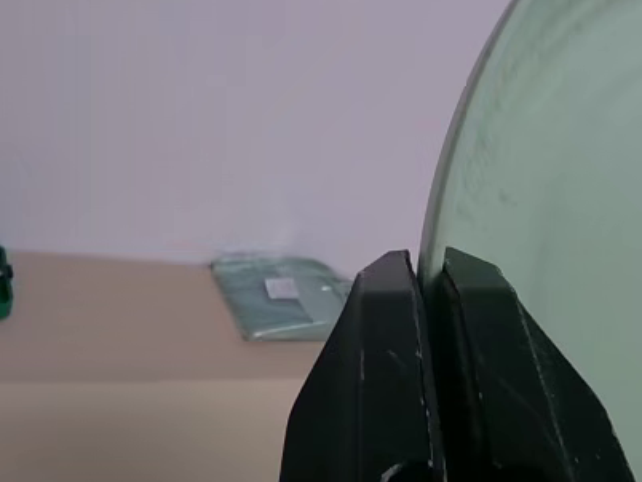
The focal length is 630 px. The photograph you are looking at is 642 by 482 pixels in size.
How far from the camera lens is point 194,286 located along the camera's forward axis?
0.66 metres

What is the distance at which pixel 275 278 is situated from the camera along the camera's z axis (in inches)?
26.28

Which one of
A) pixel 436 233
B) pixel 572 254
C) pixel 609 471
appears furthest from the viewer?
pixel 572 254

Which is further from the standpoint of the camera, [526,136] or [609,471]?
[526,136]

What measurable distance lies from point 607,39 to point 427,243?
0.07 m

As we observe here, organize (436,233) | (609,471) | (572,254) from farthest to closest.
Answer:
1. (572,254)
2. (436,233)
3. (609,471)

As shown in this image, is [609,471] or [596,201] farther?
[596,201]

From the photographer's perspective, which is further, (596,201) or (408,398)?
(596,201)

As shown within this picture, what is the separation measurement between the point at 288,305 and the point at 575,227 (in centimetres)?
52.6

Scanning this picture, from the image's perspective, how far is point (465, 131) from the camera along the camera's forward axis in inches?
3.95

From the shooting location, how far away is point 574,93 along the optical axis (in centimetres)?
11.9

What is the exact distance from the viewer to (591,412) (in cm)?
6.4

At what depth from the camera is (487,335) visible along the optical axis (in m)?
0.07

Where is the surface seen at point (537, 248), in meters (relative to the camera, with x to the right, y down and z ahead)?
(0.041, 0.001, 0.118)

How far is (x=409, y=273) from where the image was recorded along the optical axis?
0.08 m

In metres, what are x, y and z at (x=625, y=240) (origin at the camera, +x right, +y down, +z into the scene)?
(0.063, 0.000, 0.126)

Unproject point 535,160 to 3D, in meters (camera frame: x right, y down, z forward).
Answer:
(0.041, -0.015, 0.117)

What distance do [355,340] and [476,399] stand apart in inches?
0.58

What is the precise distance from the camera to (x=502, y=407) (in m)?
0.06

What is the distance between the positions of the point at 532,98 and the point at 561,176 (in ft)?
0.06

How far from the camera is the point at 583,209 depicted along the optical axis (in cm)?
12.2

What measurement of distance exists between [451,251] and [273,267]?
0.60 meters

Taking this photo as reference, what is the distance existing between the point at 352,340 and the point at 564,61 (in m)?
0.08
